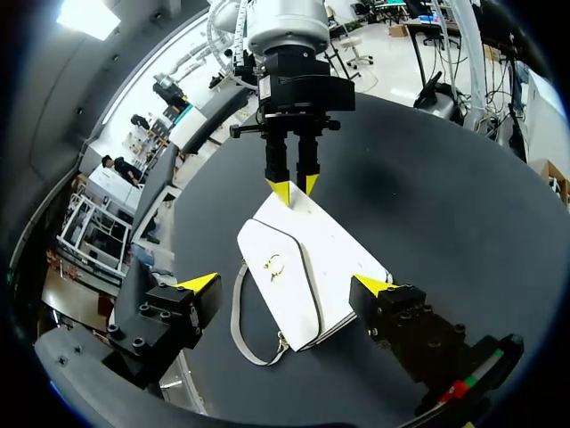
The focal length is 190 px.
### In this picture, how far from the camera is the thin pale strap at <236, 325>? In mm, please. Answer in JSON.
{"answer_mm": 274}

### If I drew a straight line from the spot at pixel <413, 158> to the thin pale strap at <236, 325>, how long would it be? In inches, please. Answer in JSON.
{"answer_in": 15.9}

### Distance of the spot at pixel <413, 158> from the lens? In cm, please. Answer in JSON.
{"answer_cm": 24.2}

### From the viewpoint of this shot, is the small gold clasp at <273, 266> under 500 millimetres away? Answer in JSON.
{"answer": true}

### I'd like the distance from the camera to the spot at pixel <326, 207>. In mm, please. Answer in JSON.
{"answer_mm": 297}

